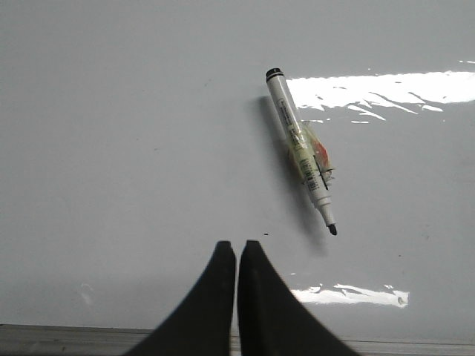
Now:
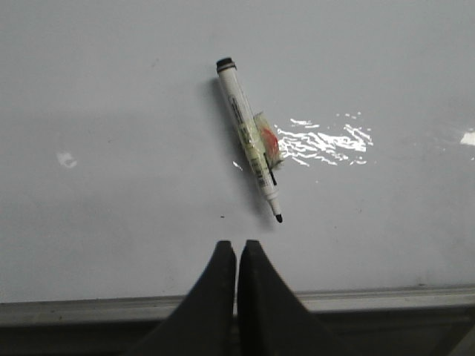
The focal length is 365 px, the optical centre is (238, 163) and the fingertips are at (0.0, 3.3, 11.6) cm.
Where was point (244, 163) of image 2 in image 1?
[291, 176]
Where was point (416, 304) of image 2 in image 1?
out of view
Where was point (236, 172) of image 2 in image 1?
[282, 186]
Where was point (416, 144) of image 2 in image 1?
out of view
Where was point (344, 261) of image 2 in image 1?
[416, 300]
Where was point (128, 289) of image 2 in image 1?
[149, 318]
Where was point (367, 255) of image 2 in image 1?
[444, 294]
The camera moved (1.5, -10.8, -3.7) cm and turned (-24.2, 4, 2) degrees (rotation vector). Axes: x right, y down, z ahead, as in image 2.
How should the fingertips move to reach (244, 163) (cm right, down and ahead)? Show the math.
Match in image 1: (291, 176)
Lens distortion: small
With the camera's turn undone = (291, 176) rotated by (24.2, -4, -2) degrees = (266, 13)
Disparity in y = 13 − 163 = -150 px
Pixels from centre = 13 − 163 = -150 px
Depth = (focal length × move down − pixels from centre × move ahead) ÷ disparity = (365 × (-10.8) − (-150) × (-3.7)) ÷ (-150) = (-3942 − 555) ÷ (-150) = -4497 ÷ (-150) = 30.0 cm
Right of the camera = (x − centre x) × depth ÷ focal length = (244 − 238) × 30.0 ÷ 365 = 0.5 cm
Down from the camera = (y − centre y) × depth ÷ focal length = (163 − 163) × 30.0 ÷ 365 = 0.0 cm
Offset = (right, down, depth) − fingertips = (0.5, 0.0, 30.0) − (0.0, 3.3, 11.6) = (0.5, -3.3, 18.4) cm
Between the fingers? no
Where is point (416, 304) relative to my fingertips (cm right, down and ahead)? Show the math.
Match in image 1: out of view, so can't triangulate
Depth ≈ 31.5 cm
Right of the camera ≈ 15.2 cm
Down from the camera ≈ 12.0 cm
Offset = (right, down, depth) − fingertips = (15.2, 12.0, 31.5) − (0.0, 3.3, 11.6) = (15.2, 8.7, 19.9) cm
Between the fingers? no
